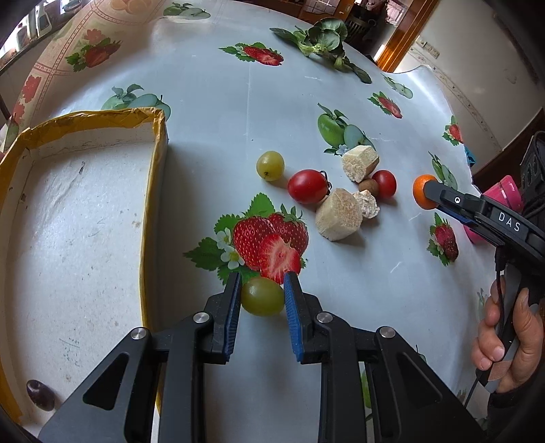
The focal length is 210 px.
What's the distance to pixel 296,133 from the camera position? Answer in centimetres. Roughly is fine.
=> 21
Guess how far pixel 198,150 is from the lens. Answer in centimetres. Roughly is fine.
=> 17
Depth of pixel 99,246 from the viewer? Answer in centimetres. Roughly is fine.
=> 12
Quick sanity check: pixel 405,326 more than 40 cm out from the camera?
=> No
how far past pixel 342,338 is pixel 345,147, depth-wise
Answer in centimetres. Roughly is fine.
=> 16
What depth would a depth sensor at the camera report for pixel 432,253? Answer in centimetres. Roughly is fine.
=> 19
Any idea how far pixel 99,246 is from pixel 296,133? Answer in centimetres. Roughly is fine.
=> 21
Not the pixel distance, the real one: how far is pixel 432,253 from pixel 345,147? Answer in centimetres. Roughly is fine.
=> 17
